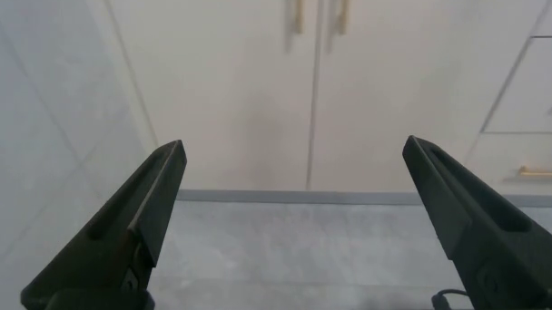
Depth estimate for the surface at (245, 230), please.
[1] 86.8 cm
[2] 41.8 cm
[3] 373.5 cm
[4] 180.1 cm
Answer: 1
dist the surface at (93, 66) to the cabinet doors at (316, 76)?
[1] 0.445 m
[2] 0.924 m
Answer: 1
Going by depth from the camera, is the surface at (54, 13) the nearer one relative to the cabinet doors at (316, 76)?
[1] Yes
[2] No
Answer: 1
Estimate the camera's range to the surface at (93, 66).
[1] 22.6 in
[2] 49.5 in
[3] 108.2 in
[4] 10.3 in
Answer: 1
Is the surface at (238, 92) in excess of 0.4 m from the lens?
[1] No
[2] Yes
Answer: 2
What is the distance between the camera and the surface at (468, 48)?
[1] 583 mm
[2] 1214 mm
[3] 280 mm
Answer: 1
